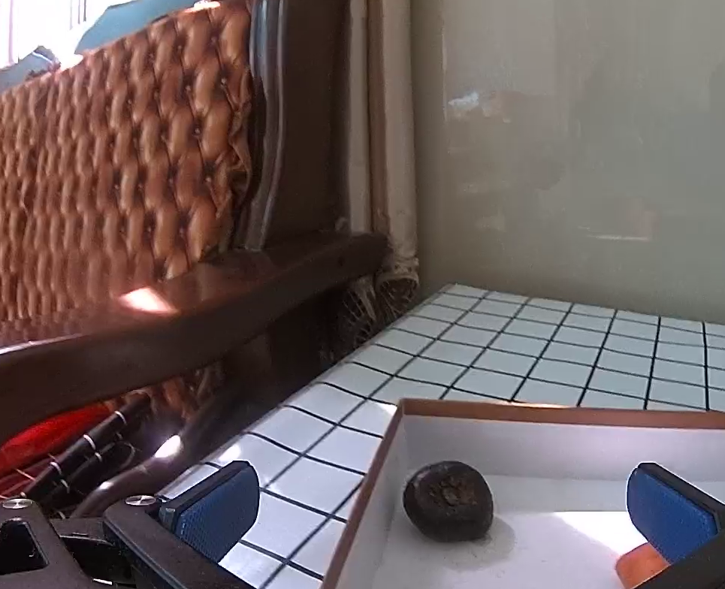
Judging by eye, the surface at (173, 52) is 0.579 m from the camera.
Of the surface at (265, 116) and the surface at (58, 264), nearest the camera position is the surface at (265, 116).
Looking through the camera, the surface at (560, 303) is about 0.563 m away.
The distance from the camera to the surface at (647, 203) is 0.523 m.
